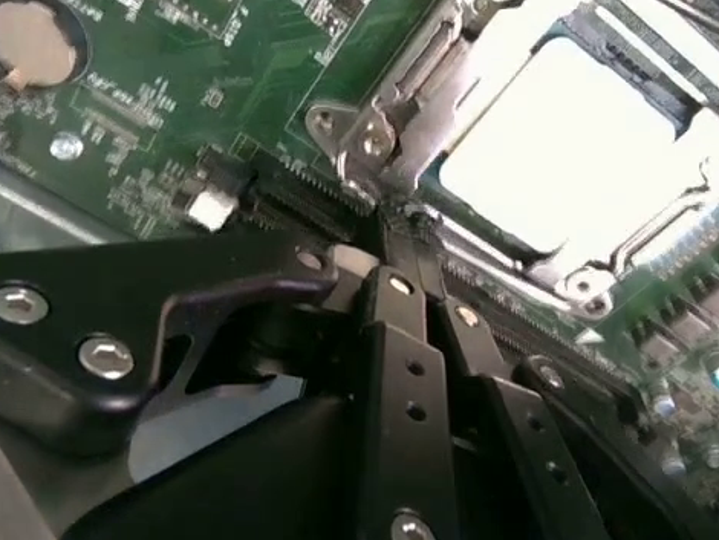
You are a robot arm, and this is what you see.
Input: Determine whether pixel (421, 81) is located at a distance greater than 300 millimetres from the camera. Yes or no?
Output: No.
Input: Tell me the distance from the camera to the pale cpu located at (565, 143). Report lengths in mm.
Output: About 141 millimetres.
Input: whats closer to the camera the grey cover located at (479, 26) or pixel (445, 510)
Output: Pixel (445, 510).
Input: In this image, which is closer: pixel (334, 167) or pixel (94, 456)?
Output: Pixel (94, 456).
